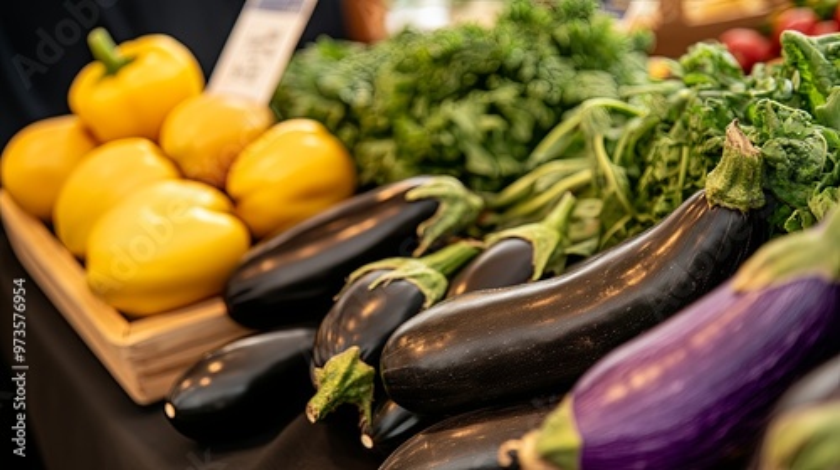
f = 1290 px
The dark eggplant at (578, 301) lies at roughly 54.0 cm from the camera.
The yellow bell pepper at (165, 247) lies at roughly 77.9 cm from the camera.
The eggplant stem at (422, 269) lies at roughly 67.9 cm from the camera.
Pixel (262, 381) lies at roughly 69.2 cm from the camera.
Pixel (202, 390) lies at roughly 68.5 cm from the camera.
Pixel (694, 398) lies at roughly 44.0 cm from the camera.
